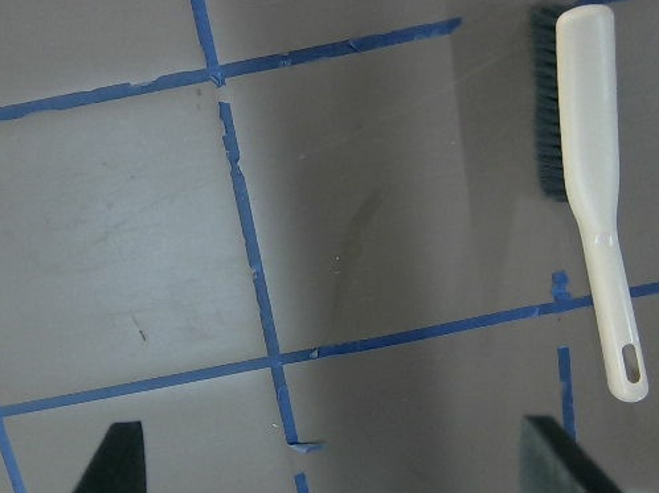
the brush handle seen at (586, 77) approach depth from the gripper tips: 26.9 cm
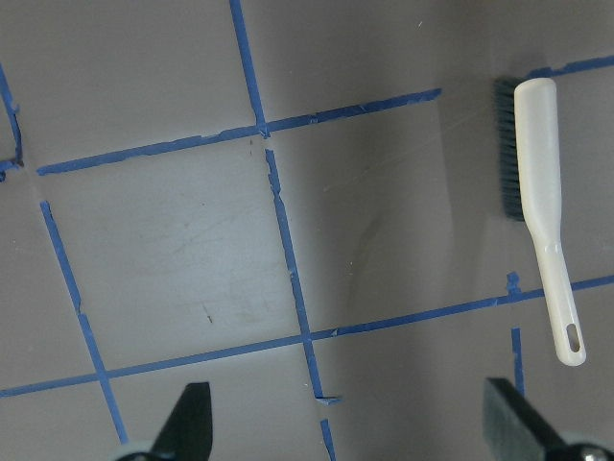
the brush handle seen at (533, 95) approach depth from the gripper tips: 26.3 cm
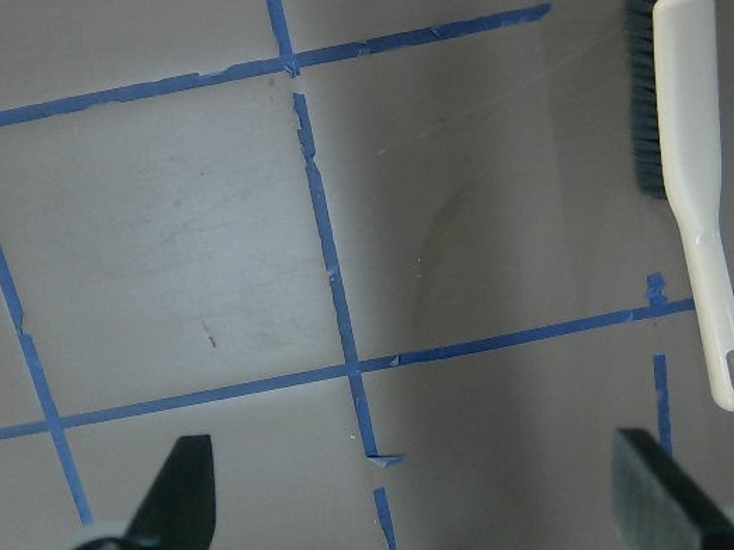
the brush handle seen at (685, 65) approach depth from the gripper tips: 26.5 cm
